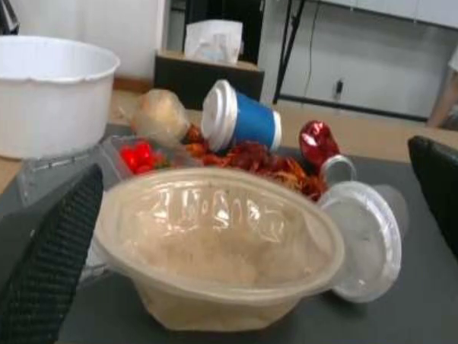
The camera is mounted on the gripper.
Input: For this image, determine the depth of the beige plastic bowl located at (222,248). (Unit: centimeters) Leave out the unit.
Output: 33.6
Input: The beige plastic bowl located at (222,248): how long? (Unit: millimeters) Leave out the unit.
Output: 186
